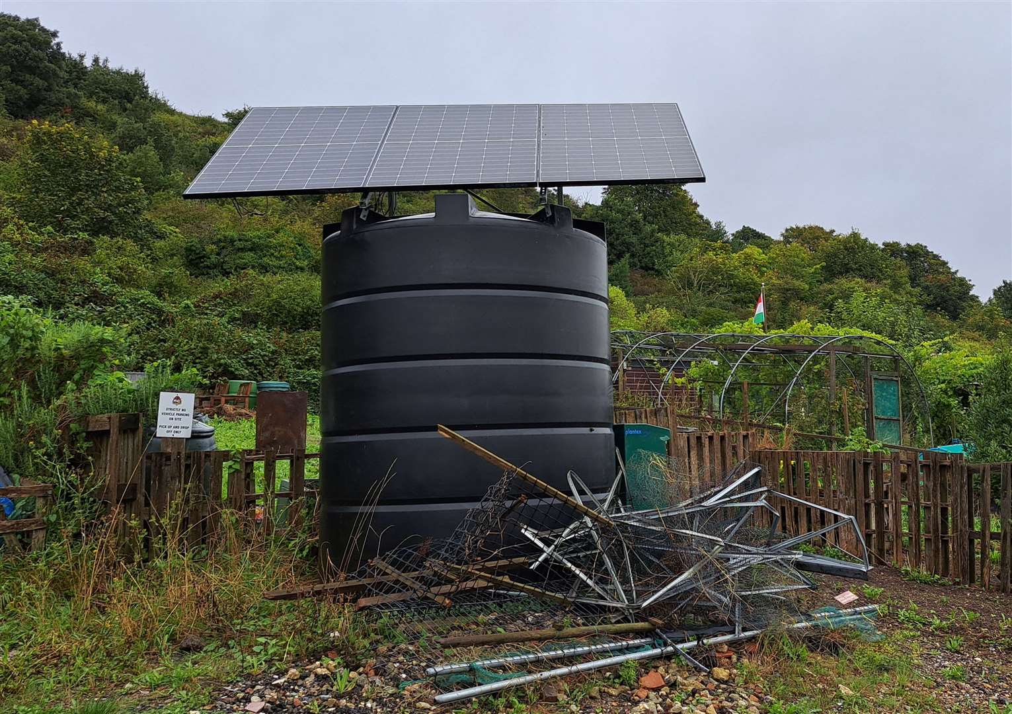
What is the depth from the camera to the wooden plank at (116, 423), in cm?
489.1
